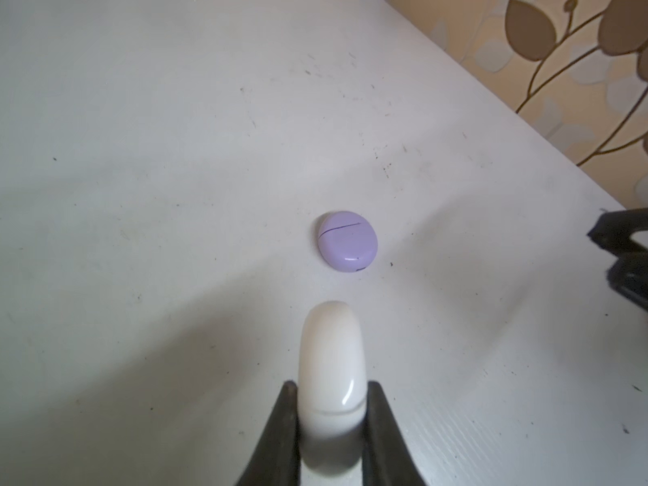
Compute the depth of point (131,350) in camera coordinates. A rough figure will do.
160 mm
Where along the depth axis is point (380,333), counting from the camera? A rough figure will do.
202 mm
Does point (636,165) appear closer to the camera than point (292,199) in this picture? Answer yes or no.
No
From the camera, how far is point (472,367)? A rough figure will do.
207 mm
